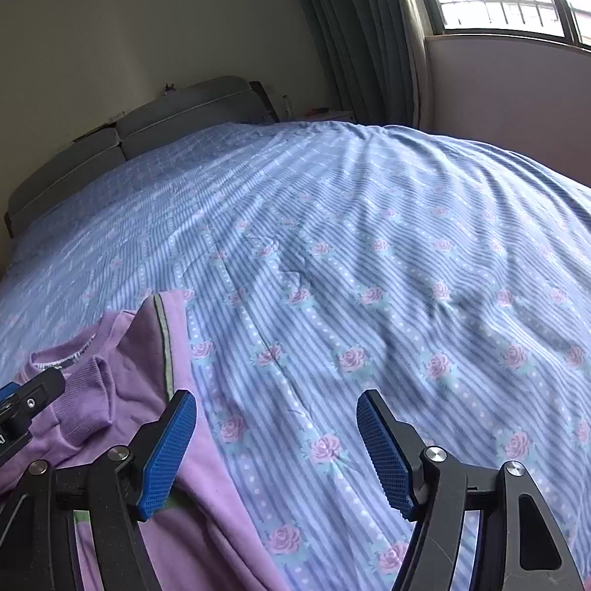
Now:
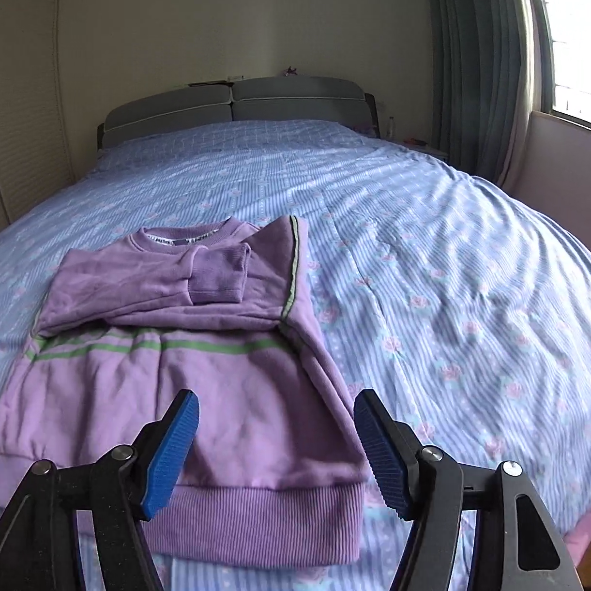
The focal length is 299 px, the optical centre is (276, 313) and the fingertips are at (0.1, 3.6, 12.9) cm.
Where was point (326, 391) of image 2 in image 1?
[240, 573]
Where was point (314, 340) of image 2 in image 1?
[208, 500]
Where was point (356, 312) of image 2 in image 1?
[266, 415]
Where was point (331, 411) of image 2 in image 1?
out of view
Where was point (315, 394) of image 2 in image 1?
[233, 574]
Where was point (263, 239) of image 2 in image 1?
[134, 340]
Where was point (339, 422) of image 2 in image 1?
out of view
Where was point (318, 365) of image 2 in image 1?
[222, 537]
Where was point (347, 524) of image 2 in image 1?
out of view
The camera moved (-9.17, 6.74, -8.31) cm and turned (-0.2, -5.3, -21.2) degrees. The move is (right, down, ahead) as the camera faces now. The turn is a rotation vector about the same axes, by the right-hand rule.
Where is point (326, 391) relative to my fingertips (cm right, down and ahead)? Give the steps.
Same point in image 1: (240, 573)
Lens distortion: too large to triangulate
Depth ≈ 19.9 cm
Right of the camera ≈ 3.5 cm
Down from the camera ≈ 5.4 cm
From the fingertips = (right, down, depth) - fingertips = (3.5, 5.4, 19.9) - (0.1, 3.6, 12.9) = (3.4, 1.8, 7.0) cm
Between the fingers? no
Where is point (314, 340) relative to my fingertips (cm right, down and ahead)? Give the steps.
Same point in image 1: (208, 500)
Lens distortion: too large to triangulate
Depth ≈ 23.0 cm
Right of the camera = (x - centre x) × depth / focal length = (314 - 276) × 23.0 / 299 = 2.9 cm
Down from the camera = (y - centre y) × depth / focal length = (340 - 313) × 23.0 / 299 = 2.1 cm
From the fingertips = (right, down, depth) - fingertips = (2.9, 2.1, 23.0) - (0.1, 3.6, 12.9) = (2.8, -1.5, 10.1) cm
Between the fingers? no
